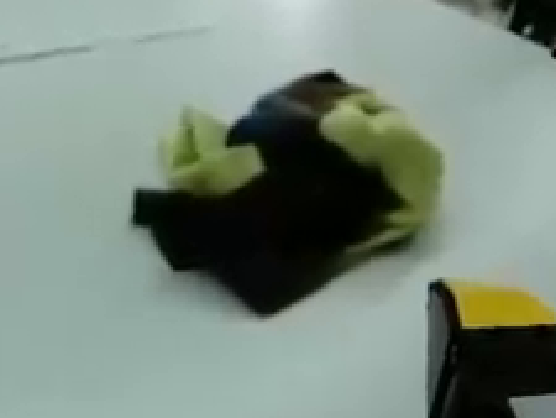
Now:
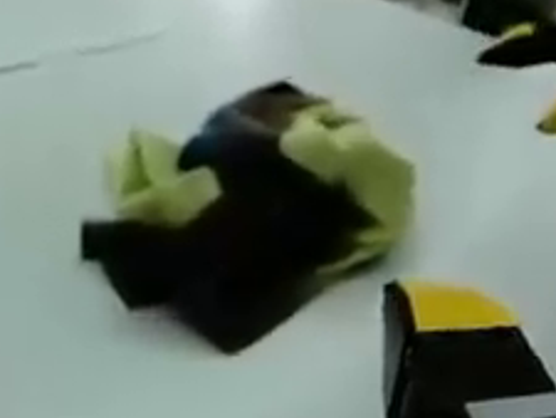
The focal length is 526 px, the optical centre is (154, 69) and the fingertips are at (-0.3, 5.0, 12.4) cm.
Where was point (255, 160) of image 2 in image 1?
[298, 142]
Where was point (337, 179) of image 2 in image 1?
[371, 161]
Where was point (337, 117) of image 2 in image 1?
[376, 105]
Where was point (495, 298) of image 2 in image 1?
[538, 296]
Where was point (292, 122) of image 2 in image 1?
[334, 107]
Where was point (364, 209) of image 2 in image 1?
[395, 191]
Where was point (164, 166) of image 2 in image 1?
[213, 143]
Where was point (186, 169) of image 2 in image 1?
[233, 145]
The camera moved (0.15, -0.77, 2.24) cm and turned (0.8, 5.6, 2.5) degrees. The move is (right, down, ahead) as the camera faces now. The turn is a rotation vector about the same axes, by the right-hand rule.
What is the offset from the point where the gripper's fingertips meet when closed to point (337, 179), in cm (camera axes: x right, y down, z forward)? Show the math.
In image 1: (371, 161)
Lens distortion: noticeable, but triangulation still works here
Corrected for the turn = (371, 161) rotated by (-0.8, -5.6, -2.5) degrees = (317, 157)
Disparity in y = 157 - 179 = -22 px
Pixels from centre = 157 - 69 = 88 px
Depth = (focal length * move down - pixels from centre * move ahead) / disparity = (526 * (-0.77) - 88 * 2.24) / (-22) = (-405.02 - 197.12) / (-22) = -602.14 / (-22) = 27.4 cm
Right of the camera ≈ 10.1 cm
Down from the camera ≈ 6.0 cm
From the fingertips = (right, down, depth) - fingertips = (10.1, 6.0, 27.4) - (-0.3, 5.0, 12.4) = (10.4, 1.0, 15.0) cm
Between the fingers? no
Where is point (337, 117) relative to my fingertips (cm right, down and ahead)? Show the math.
In image 1: (376, 105)
Lens distortion: too large to triangulate
Depth by eye ≈ 31.8 cm
Right of the camera ≈ 11.6 cm
Down from the camera ≈ 3.0 cm
From the fingertips = (right, down, depth) - fingertips = (11.6, 3.0, 31.8) - (-0.3, 5.0, 12.4) = (11.9, -2.0, 19.4) cm
Between the fingers? no
